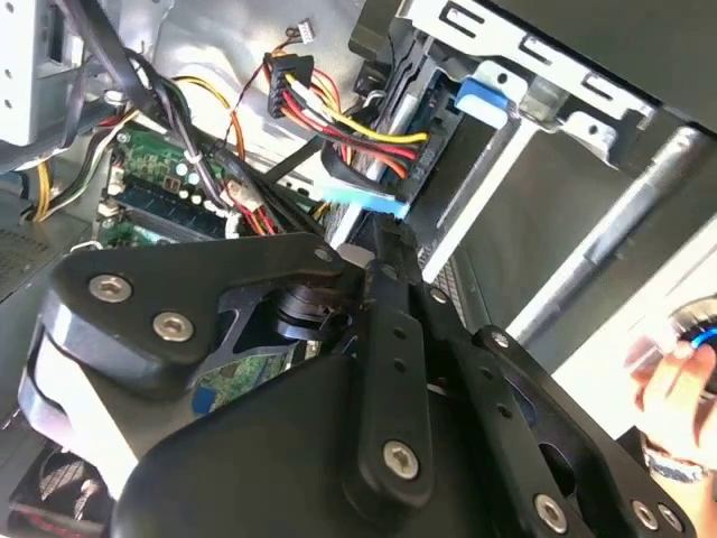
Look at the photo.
* **sensor-to-point [204, 175] distance:** 25 cm.
* **measured distance point [204, 175] to point [16, 186]:** 19 cm.
* **point [695, 458] depth (from camera):** 39 cm.
